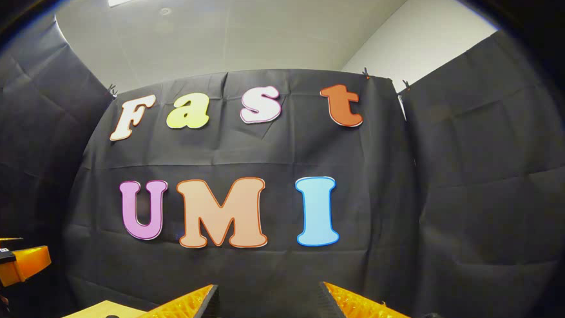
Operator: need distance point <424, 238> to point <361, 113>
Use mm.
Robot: 759 millimeters
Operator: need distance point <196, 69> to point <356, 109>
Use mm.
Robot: 1795 millimeters
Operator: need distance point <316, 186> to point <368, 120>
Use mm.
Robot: 478 millimeters
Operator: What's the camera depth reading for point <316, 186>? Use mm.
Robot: 852 millimeters
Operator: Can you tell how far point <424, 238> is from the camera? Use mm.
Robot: 803 millimeters
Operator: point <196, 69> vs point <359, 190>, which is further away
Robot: Point <196, 69>
